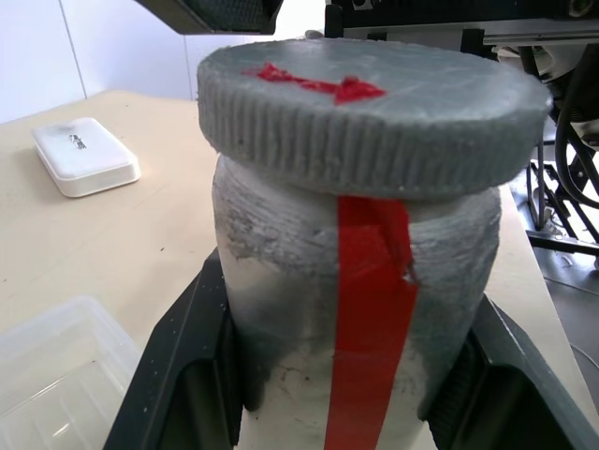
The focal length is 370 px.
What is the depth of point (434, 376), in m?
0.061
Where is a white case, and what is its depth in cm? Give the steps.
Pixel: (86, 159)
Edges: (46, 166), (123, 144)
Size in pixels = √((123 − 46)² + (166 − 144)²) = 80 px
Real size ≈ 8.4 cm
Depth = focal length × real size / size in pixels = 370 × 8.4 / 80 = 38.9 cm
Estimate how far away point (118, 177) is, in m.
0.415
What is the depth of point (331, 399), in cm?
6.0
